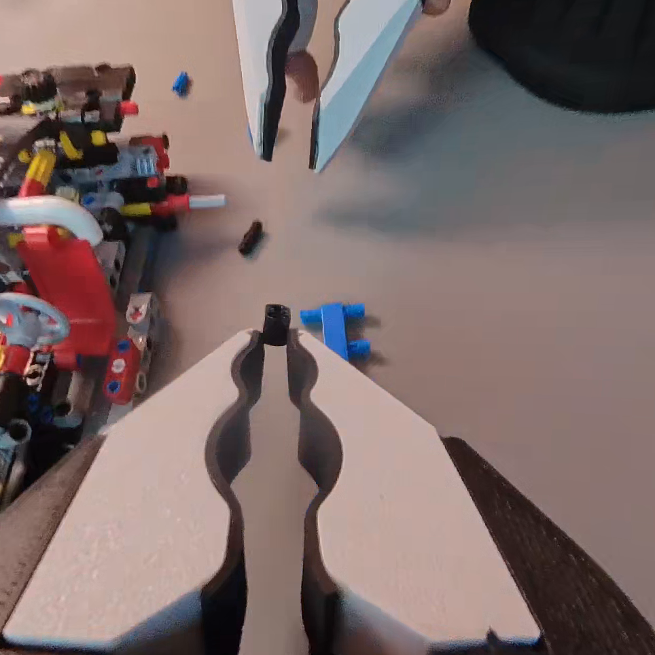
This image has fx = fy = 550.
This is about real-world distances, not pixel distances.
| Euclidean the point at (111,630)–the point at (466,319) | 168 millimetres |
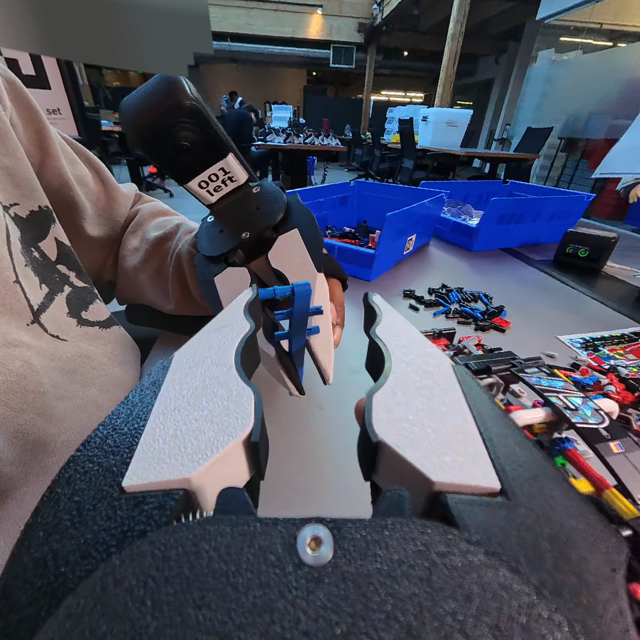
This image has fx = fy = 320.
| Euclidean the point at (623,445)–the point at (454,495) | 158 millimetres |
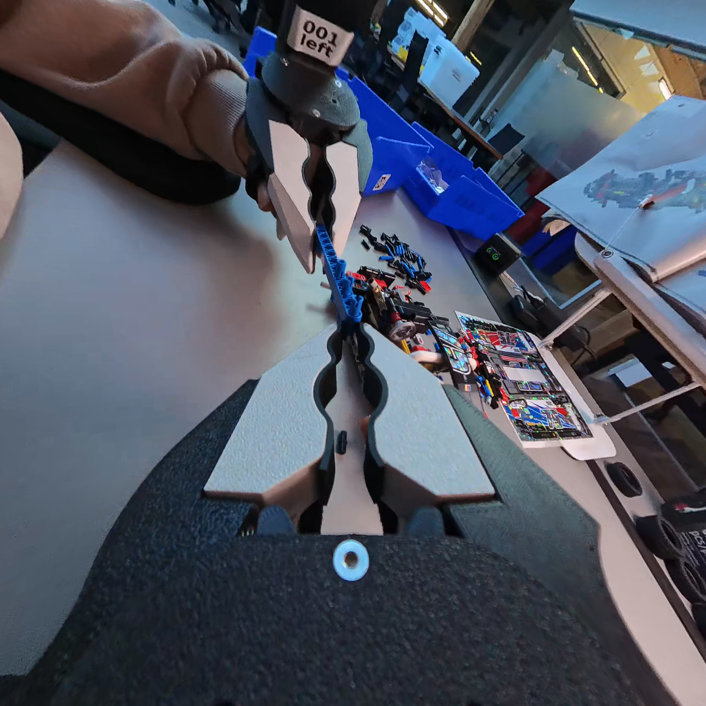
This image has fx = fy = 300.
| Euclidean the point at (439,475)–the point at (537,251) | 5494 millimetres |
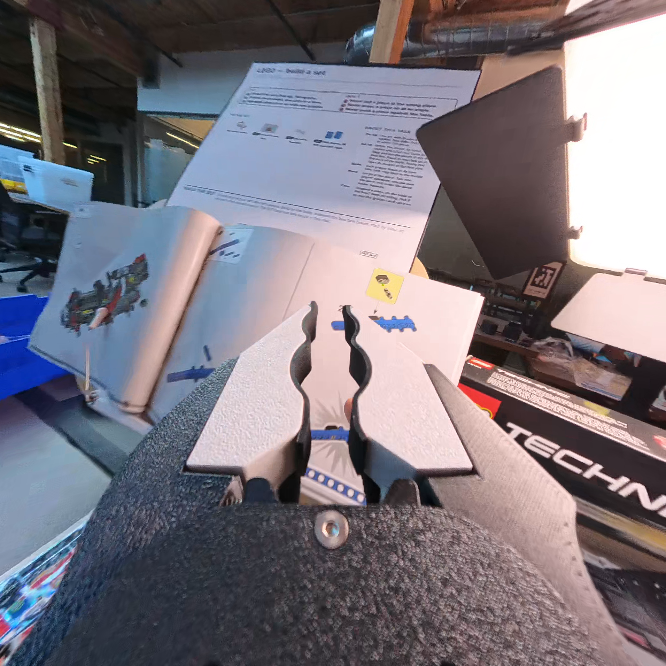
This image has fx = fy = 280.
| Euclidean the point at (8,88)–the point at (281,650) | 8154 millimetres |
